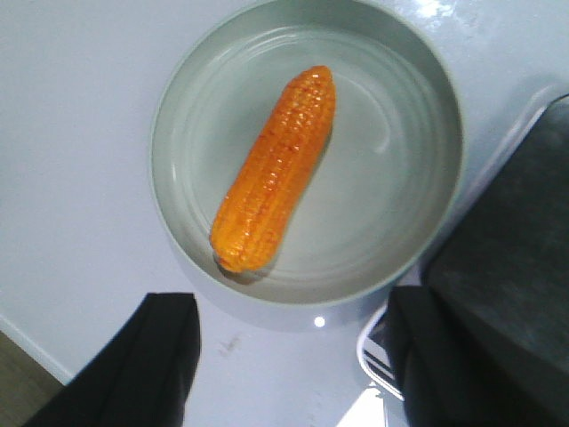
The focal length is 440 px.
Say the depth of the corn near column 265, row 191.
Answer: It's 25 cm away.
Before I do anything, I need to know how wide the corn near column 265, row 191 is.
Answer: That'd be about 4 cm.
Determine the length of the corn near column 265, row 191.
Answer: I'd put the corn near column 265, row 191 at 13 cm.
